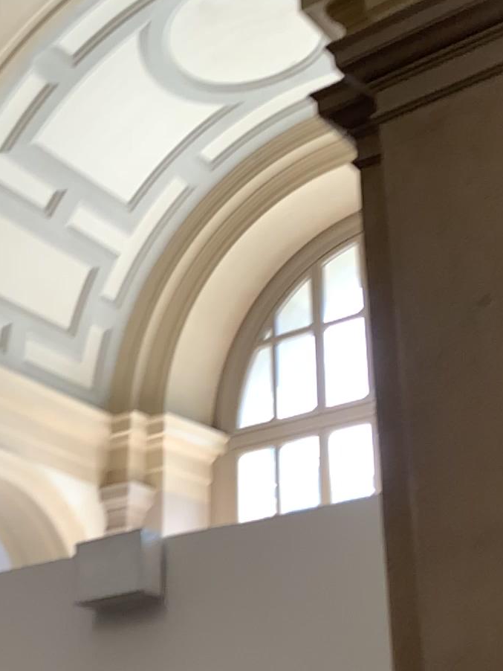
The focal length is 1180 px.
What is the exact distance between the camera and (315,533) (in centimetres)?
473

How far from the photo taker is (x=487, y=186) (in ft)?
11.5

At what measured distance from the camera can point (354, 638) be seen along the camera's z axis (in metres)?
4.47

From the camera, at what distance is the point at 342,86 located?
4.02m

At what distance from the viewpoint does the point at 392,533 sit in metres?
3.28

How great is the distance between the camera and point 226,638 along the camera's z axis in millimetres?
4814

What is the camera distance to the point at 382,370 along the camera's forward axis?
3.60m

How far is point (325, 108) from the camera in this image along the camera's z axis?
13.6 ft

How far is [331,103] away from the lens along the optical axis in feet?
13.4
